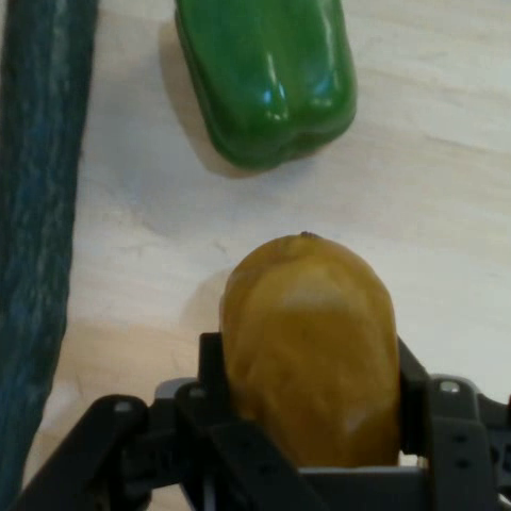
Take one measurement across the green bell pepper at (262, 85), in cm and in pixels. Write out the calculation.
Actual size ≈ 6.7 cm
Endpoints: (193, 85), (356, 85)
Size in pixels = 356 - 193 = 163 px
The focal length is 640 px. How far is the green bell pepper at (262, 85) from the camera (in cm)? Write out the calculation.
Distance from the camera = focal length * actual size / size in pixels = 640 * 6.7 / 163 = 26.3 cm
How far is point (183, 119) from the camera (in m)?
0.308
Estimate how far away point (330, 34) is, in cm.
24.3
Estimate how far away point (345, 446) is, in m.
0.136
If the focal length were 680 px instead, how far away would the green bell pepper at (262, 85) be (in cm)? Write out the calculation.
Distance from the camera = focal length * actual size / size in pixels = 680 * 6.7 / 163 = 28.0 cm
